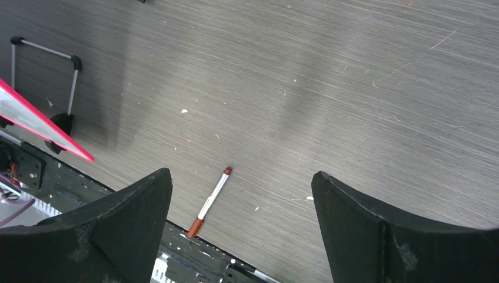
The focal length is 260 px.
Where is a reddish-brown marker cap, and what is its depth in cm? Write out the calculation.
Pixel: (195, 229)
Endpoints: (190, 237), (200, 219)
Apparent span = √((200 − 190)² + (237 − 219)²) = 21 px
True span ≈ 3.5 cm
Distance = focal length × true span ÷ apparent span = 260 × 3.5 ÷ 21 = 43.3 cm
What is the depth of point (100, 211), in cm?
8.5
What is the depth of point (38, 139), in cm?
49.5
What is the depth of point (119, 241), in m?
0.088
